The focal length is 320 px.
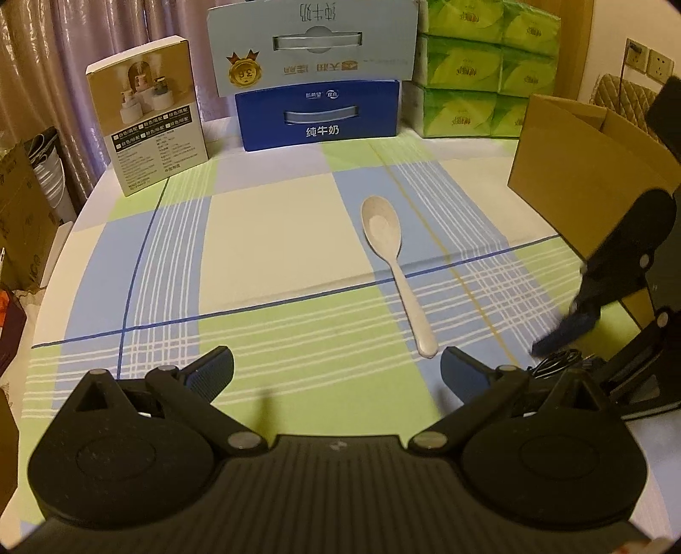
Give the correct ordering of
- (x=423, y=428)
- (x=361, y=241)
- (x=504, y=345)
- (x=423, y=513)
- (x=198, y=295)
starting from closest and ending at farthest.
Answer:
(x=423, y=513), (x=423, y=428), (x=504, y=345), (x=198, y=295), (x=361, y=241)

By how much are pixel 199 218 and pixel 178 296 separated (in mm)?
105

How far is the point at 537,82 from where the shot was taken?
38.4cm

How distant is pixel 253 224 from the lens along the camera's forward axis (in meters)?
0.306

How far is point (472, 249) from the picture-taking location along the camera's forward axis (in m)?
0.279

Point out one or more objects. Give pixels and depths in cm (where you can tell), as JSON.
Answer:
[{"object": "lighter carton", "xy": [313, 43], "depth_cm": 32.3}, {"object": "open cardboard box", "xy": [566, 179], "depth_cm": 26.0}, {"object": "pale spoon", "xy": [396, 264], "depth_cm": 26.3}, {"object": "cable", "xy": [558, 358]}, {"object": "blue milk carton", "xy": [317, 115], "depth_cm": 39.8}, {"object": "desk", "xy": [264, 239], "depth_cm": 29.0}]

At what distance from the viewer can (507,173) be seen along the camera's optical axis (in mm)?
381

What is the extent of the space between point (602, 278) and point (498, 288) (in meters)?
0.101

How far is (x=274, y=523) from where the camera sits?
0.125 ft

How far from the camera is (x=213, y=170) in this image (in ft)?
1.263

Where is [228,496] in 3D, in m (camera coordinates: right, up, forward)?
(-0.019, -0.039, 0.042)

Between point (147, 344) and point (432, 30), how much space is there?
0.481 m

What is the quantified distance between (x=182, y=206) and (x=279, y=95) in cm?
19.0

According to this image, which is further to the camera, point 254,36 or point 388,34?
point 388,34

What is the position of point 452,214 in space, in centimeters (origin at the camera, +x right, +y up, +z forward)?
(12.0, 6.0, 31.4)

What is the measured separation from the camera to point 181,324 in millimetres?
226

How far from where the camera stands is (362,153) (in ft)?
1.332

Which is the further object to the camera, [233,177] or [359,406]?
[233,177]
